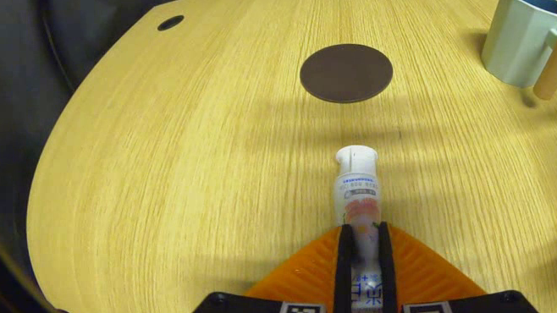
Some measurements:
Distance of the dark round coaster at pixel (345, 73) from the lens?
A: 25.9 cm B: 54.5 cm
A
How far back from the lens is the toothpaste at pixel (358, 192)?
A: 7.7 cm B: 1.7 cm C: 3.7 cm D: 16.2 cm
D
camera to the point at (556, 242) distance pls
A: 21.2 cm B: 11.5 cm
B
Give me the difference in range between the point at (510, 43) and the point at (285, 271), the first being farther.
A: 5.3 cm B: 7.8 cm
A
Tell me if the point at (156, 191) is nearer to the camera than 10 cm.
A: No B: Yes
A
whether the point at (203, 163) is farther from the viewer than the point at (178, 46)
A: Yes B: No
B
